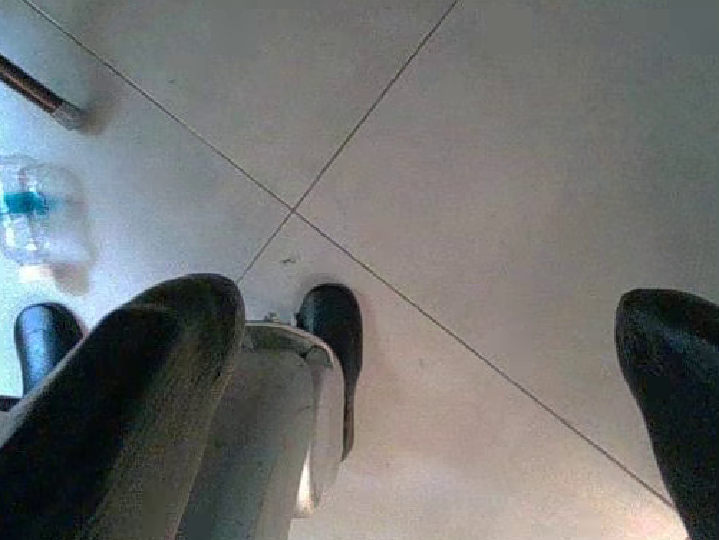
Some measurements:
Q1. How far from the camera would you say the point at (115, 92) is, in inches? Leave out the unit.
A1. 24.7

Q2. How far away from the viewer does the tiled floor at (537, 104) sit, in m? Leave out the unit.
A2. 0.594

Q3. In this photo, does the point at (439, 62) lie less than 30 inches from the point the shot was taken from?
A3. yes

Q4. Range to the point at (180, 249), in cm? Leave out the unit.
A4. 63.5

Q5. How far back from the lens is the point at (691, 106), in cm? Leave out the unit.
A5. 58.2

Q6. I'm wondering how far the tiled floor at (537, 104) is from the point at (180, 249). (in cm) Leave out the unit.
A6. 40.9

